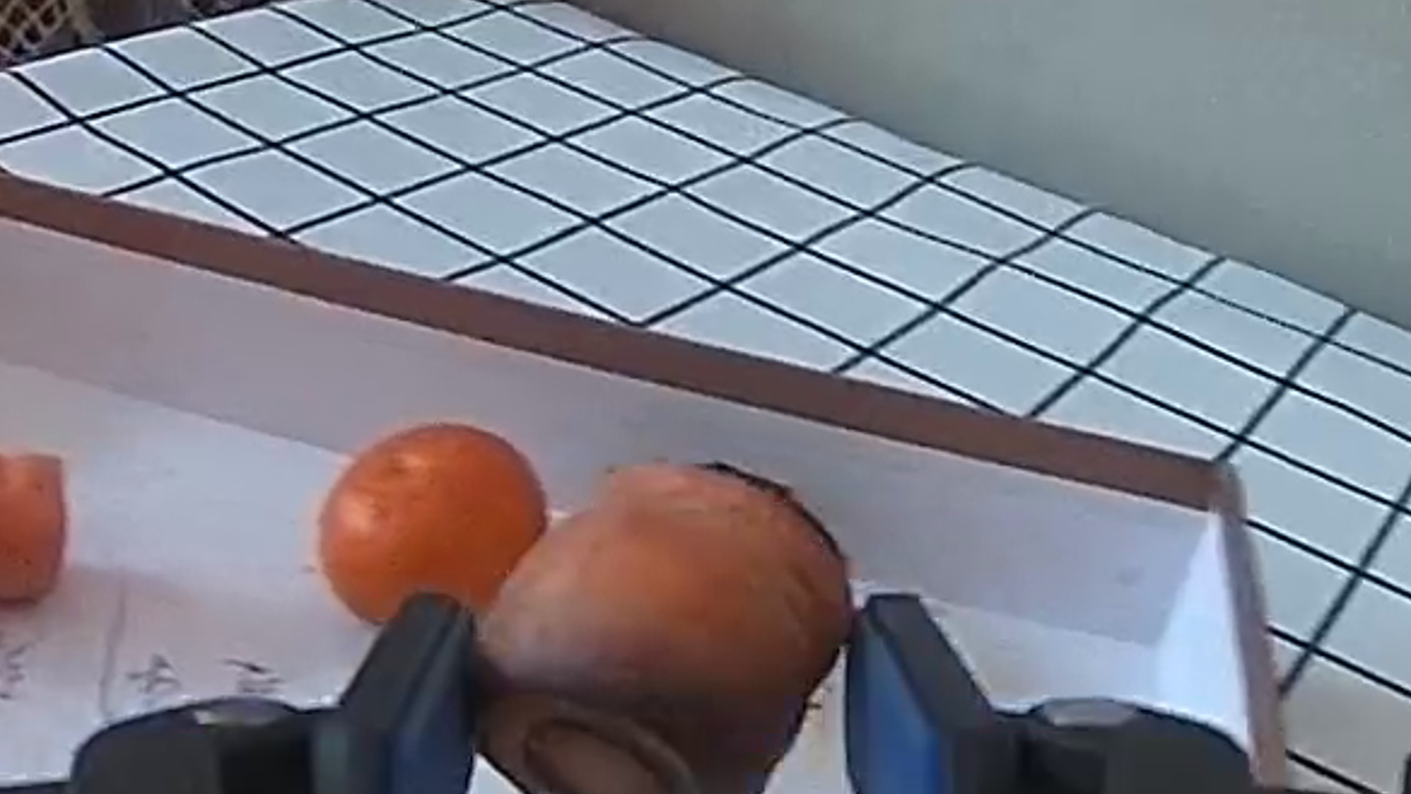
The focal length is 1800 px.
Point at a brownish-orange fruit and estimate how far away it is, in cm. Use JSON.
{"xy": [674, 650], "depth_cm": 13.4}
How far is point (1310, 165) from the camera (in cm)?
57.7
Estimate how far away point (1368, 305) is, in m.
0.573
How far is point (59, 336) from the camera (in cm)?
39.4
